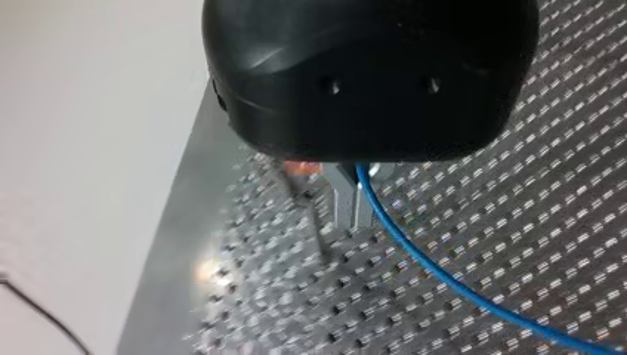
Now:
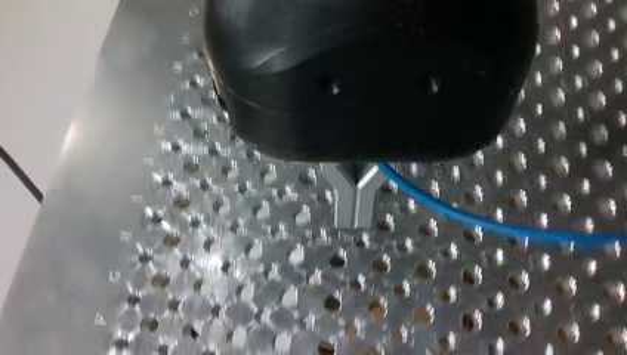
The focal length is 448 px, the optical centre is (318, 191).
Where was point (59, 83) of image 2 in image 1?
[113, 287]
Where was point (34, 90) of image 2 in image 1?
[94, 292]
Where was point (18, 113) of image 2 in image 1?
[81, 310]
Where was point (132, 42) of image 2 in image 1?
[169, 259]
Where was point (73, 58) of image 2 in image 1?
[124, 266]
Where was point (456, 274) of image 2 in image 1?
out of view
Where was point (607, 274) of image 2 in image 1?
out of view
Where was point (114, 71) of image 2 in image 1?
[155, 284]
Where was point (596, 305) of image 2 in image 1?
out of view
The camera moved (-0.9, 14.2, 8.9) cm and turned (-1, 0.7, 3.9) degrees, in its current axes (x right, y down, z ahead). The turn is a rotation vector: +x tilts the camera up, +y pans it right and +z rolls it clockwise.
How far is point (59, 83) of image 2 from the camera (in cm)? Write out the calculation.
Match in image 1: (113, 287)
Lens distortion: small
With the camera's turn undone = (113, 287) rotated by (1, -0.7, -3.9) degrees = (114, 293)
Shift in y = 293 - 83 = 210 px
Pixels from centre = 293 - 191 = 102 px
Depth = (focal length · move down - pixels from centre · move ahead) / shift = (448 · 14.2 - 102 · 8.9) / 210 = (6361.6 - 907.8) / 210 = 5453.8 / 210 = 26.0 cm
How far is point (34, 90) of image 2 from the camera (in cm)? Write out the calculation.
Match in image 1: (94, 292)
Lens distortion: small
With the camera's turn undone = (94, 292) rotated by (1, -0.7, -3.9) degrees = (95, 300)
Shift in y = 300 - 90 = 210 px
Pixels from centre = 300 - 191 = 109 px
Depth = (focal length · move down - pixels from centre · move ahead) / shift = (448 · 14.2 - 109 · 8.9) / 210 = (6361.6 - 970.1) / 210 = 5391.5 / 210 = 25.7 cm
